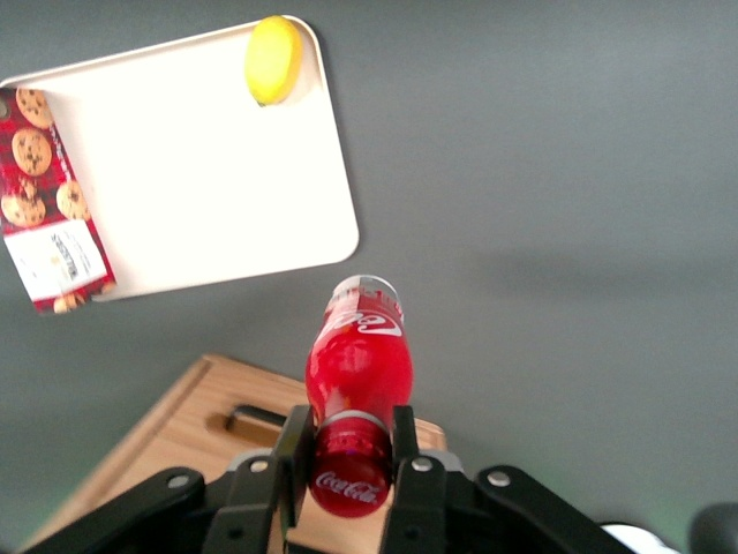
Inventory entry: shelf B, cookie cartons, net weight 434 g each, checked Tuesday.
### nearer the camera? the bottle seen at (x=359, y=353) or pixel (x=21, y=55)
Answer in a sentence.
I'd say the bottle seen at (x=359, y=353).

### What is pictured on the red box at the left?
The box has pictures of chocolate chip cookies on it.

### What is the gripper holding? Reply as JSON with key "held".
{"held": "red Coca-Cola bottle"}

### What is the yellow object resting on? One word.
Tray

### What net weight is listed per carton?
The listed net weight is 434 g per carton.

